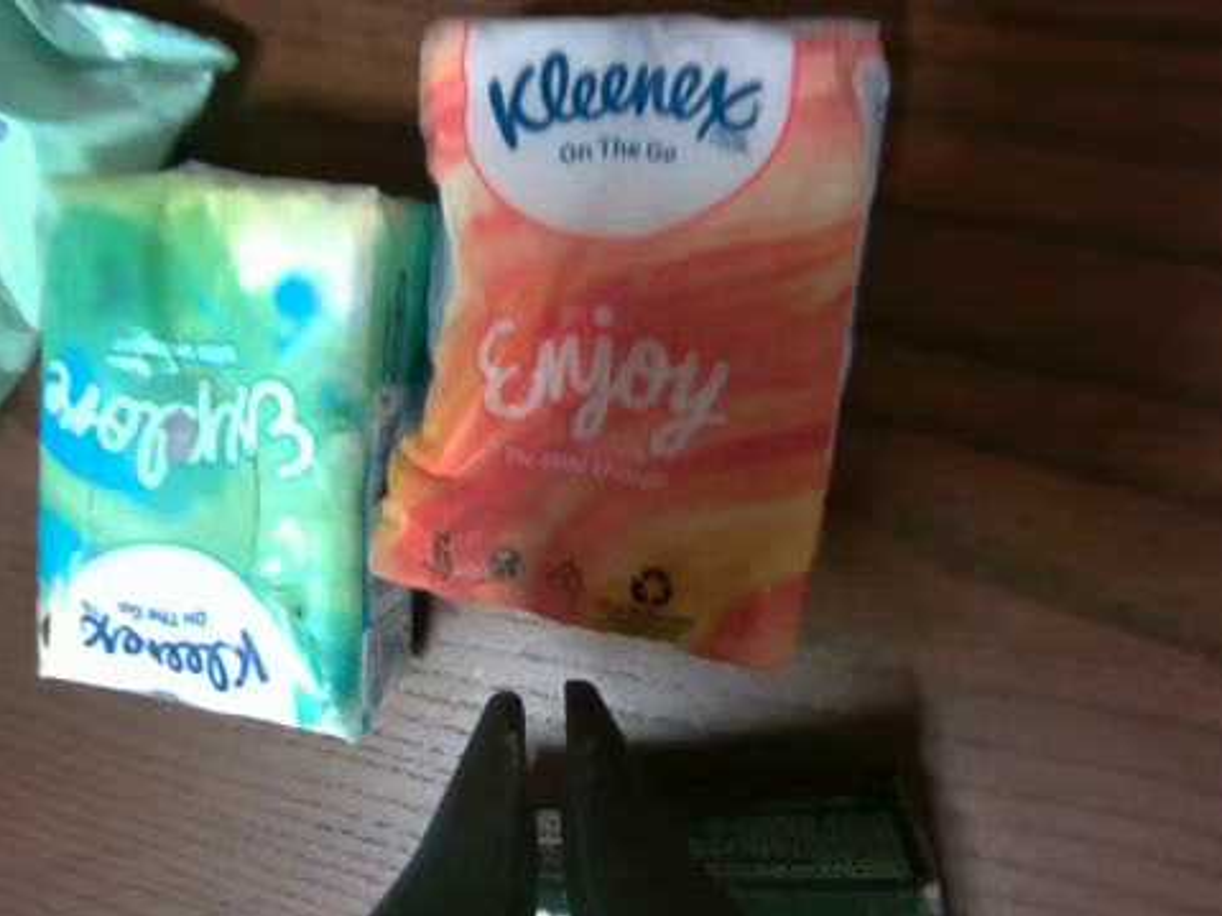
**Question:** A vertical partition drawn in the image halfway between the orange Kleenex pack near (654, 144) and the teal tissue pack near (233, 289) splits the picture in two. Which part holds the orange Kleenex pack near (654, 144): left or right?
**Answer:** right

**Question:** Were the wrist camera rolled upside down about its lens axis, would the teal tissue pack near (233, 289) show up to the left or right of the orange Kleenex pack near (654, 144)?
**Answer:** right

